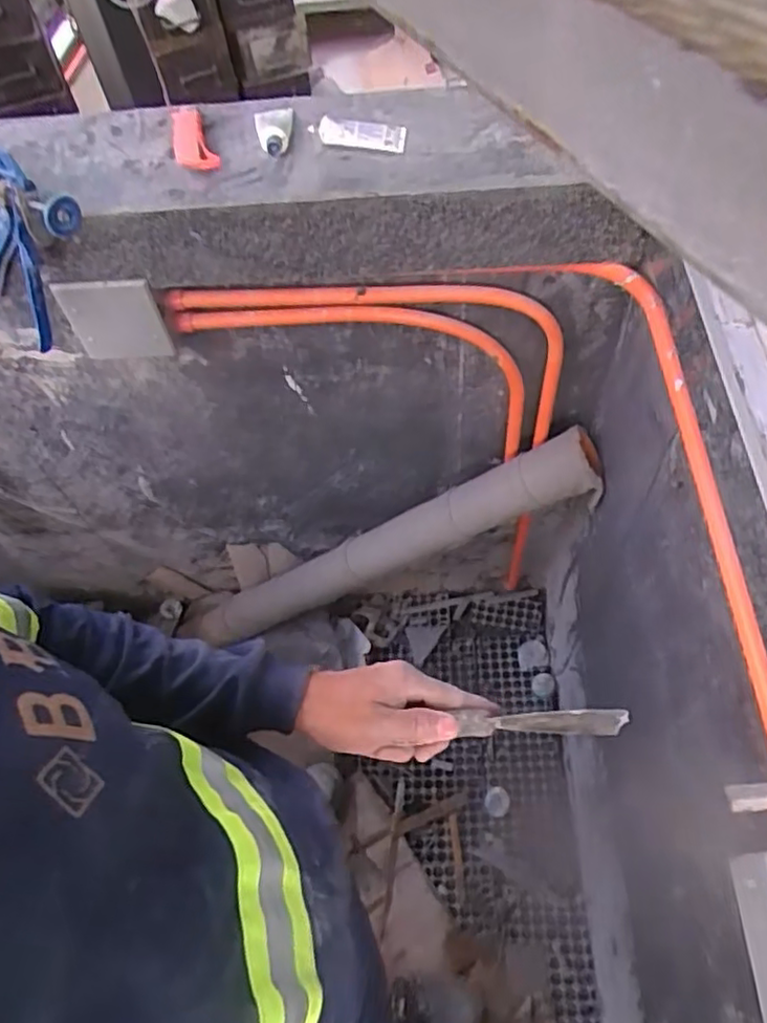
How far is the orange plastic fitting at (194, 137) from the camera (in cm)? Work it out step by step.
Edge pixels: (176, 108), (204, 172)
Real span ≈ 7.4 cm
Apparent span = √((204 - 176)² + (172 - 108)²) = 70 px
Focal length ≈ 670 px
Depth = focal length · real span / apparent span = 670 · 7.4 / 70 = 70.8 cm
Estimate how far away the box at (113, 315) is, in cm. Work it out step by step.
Edge pixels: (50, 285), (174, 353)
Real span ≈ 17.4 cm
Apparent span = √((174 - 50)² + (353 - 285)²) = 141 px
Depth = focal length · real span / apparent span = 670 · 17.4 / 141 = 82.7 cm
